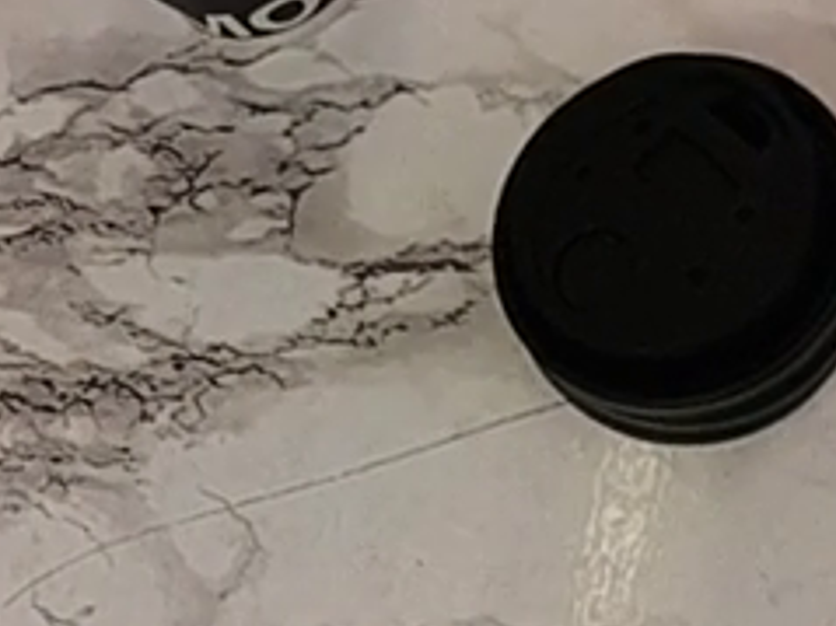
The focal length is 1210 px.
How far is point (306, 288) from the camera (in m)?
0.314
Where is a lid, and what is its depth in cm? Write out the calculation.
Location: (683, 232)
Endpoints: (682, 54), (682, 442)
Size in pixels = 442 - 54 = 388 px
Actual size ~ 8.8 cm
Depth = focal length * actual size / size in pixels = 1210 * 8.8 / 388 = 27.4 cm
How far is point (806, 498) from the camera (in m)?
0.284
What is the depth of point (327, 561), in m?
0.299
